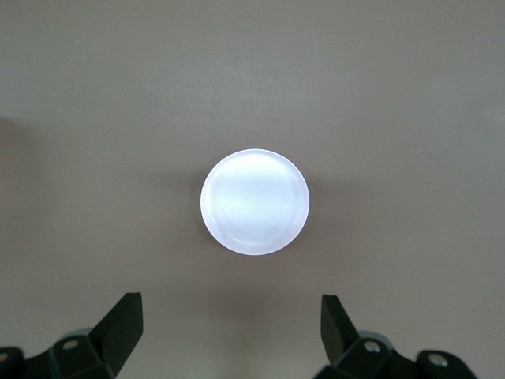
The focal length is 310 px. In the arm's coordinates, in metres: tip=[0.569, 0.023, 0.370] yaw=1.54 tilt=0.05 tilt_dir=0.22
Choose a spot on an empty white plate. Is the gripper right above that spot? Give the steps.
Empty white plate: at (255, 203)
Spot straight below the gripper: (243, 190)
Gap right in the picture ≈ 0.020 m
Gap up in the picture ≈ -0.022 m
Picture right, in the arm's axes = (cos(yaw), sin(yaw)) = (cos(1.54), sin(1.54)) = (0.031, 1.000)
Picture up, in the arm's axes = (-sin(yaw), cos(yaw)) = (-1.000, 0.031)
Move = gap right * picture right + gap up * picture up = 0.020 * (0.031, 1.000) + (-0.022) * (-1.000, 0.031) = (0.023, 0.019) m
Target = tip + move = (0.569, 0.023) + (0.023, 0.019) = (0.592, 0.042) m
Length of the move = sqrt(0.023^2 + 0.019^2) = 0.030 m
Lined up (within 0.02 m)? 0.030 >= 0.02, so no
